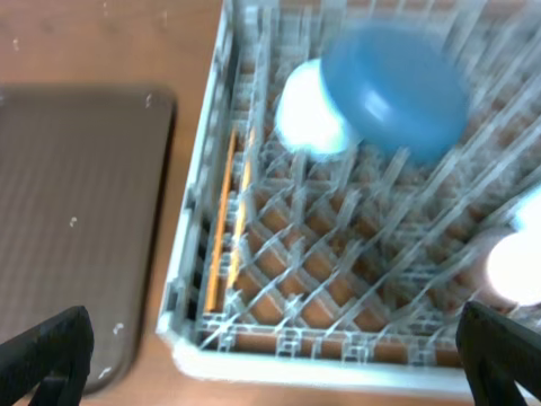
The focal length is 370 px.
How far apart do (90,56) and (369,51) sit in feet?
1.46

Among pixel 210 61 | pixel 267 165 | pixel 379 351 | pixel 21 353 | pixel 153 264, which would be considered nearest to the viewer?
pixel 21 353

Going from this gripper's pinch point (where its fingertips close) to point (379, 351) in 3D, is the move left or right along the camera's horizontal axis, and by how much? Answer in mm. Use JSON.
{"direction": "right", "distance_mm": 111}

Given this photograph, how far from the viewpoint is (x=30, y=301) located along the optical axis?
16.19 inches

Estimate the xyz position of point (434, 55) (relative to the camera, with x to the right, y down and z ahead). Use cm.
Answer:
(19.1, -17.1, 42.0)

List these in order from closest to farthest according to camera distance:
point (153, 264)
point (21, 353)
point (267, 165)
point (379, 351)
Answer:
point (21, 353) → point (379, 351) → point (153, 264) → point (267, 165)

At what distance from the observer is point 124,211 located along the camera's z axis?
457 millimetres

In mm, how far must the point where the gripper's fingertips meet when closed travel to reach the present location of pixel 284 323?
304

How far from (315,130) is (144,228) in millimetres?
235

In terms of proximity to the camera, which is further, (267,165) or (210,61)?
(210,61)

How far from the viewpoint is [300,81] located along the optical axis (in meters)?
0.42

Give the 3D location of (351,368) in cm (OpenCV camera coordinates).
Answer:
(7.8, 16.0, 35.3)

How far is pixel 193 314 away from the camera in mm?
366

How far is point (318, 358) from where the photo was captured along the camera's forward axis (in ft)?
1.22

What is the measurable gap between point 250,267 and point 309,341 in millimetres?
100

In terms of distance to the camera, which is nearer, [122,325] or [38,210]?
[122,325]

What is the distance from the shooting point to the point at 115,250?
43.5cm

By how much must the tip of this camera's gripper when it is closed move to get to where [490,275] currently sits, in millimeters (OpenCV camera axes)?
(194, 30, 224)

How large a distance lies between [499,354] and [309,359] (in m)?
0.32

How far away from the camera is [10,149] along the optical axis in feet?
1.65

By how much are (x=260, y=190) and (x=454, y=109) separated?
238mm

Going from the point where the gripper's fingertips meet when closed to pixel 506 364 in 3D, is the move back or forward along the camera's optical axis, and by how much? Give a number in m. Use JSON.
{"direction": "back", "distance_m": 0.021}

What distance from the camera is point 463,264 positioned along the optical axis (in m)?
0.40

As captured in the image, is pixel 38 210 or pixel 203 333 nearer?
pixel 203 333

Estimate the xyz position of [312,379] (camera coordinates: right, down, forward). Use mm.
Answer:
(41, 169, 349)

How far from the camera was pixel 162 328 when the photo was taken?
0.997ft

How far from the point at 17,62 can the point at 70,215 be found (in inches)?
12.33
